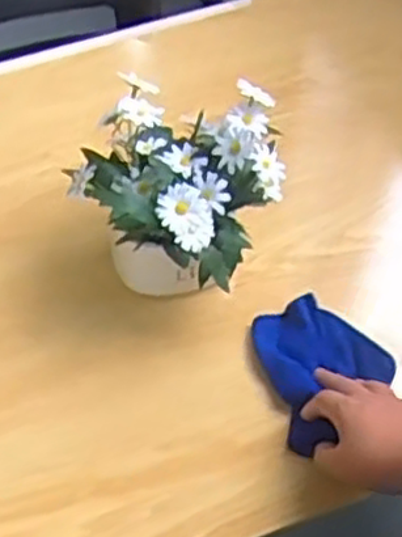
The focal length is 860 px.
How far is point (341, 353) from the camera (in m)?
0.720
